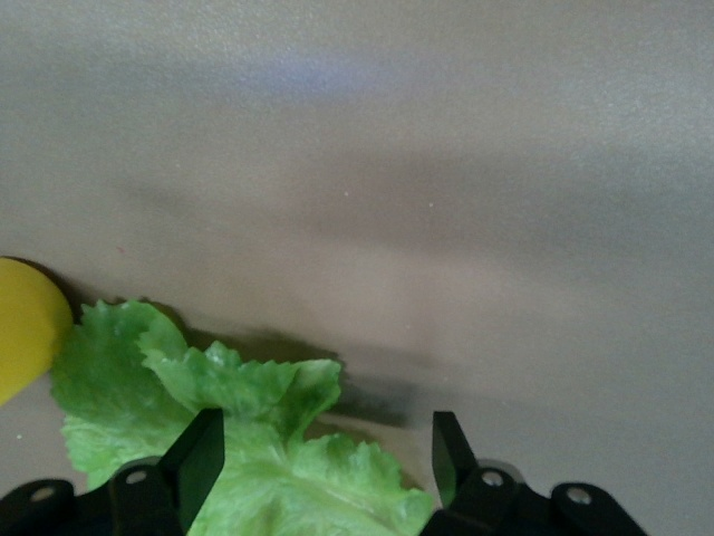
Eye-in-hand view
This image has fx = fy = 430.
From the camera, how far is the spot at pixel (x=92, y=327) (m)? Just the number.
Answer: 0.16
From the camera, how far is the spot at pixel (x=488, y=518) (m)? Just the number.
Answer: 0.09
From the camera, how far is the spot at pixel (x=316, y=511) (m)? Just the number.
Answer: 0.17
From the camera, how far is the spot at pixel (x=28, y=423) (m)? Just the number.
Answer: 0.19
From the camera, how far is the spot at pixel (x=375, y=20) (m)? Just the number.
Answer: 0.12
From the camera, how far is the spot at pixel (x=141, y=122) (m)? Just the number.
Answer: 0.14
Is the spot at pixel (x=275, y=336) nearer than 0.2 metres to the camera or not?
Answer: Yes
